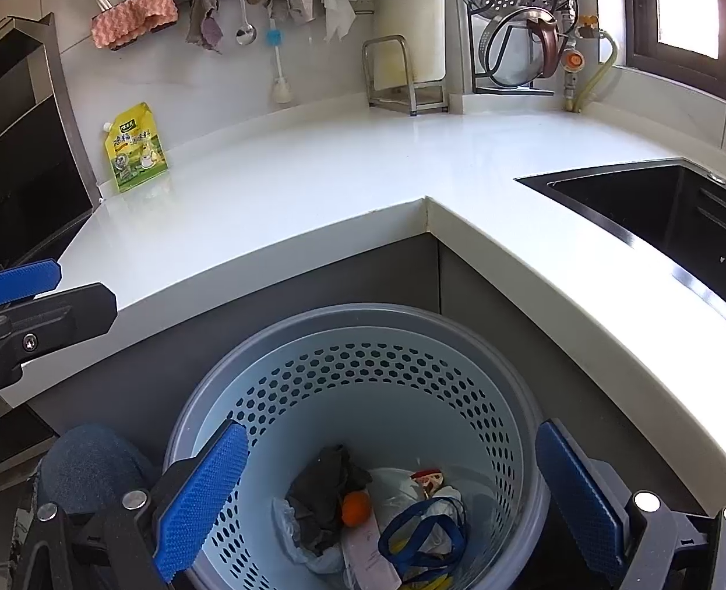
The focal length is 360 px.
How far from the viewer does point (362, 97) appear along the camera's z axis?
0.772 meters

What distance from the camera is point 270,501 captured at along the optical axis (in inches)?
12.56

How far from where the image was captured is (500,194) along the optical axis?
0.963 feet

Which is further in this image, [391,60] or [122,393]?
[391,60]

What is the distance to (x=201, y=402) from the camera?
0.835 feet

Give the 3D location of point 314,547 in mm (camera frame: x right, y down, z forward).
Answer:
(-57, 263, 308)

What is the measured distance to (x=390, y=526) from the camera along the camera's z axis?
326 millimetres

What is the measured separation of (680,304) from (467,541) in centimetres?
31.9

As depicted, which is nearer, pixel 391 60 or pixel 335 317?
pixel 335 317

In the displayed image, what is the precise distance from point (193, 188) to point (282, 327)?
0.315m

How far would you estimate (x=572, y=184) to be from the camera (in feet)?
1.037

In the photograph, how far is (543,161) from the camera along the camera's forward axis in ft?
1.181

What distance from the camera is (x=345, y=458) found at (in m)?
0.387

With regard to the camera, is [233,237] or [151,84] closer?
[233,237]

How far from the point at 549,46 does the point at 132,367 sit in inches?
28.85

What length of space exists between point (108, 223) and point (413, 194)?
0.488 m

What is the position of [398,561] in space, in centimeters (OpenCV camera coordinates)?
(2.9, 25.0, 26.9)

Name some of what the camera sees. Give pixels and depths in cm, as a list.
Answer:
- basket (352,325): 31.0 cm
